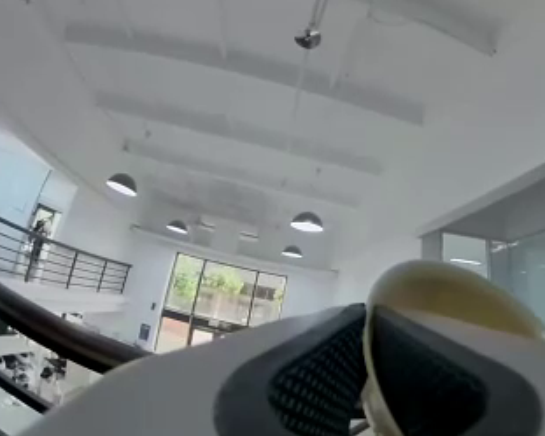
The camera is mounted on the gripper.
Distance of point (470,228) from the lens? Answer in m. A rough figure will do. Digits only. 3.3
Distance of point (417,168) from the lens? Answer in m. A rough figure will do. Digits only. 3.2
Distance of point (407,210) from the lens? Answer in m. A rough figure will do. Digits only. 3.4
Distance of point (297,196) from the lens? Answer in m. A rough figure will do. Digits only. 6.2
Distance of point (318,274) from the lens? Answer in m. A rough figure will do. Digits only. 7.2
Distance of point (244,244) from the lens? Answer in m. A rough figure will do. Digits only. 7.5
